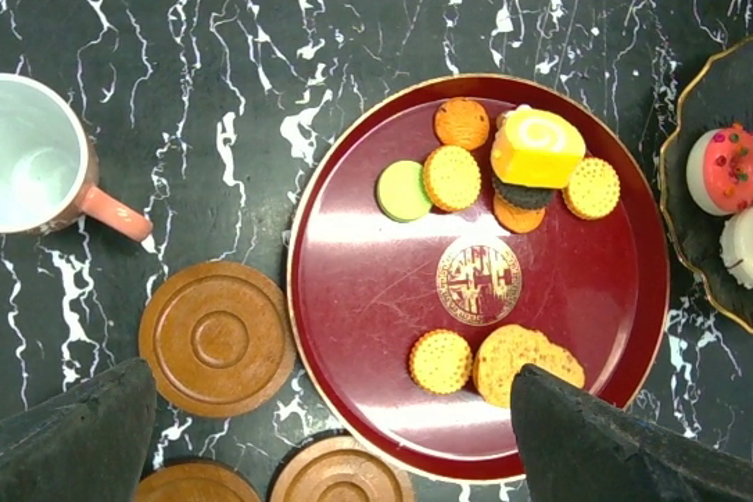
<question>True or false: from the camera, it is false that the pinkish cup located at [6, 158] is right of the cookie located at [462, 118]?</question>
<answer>True</answer>
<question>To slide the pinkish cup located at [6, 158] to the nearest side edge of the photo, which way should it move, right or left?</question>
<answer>Left</answer>
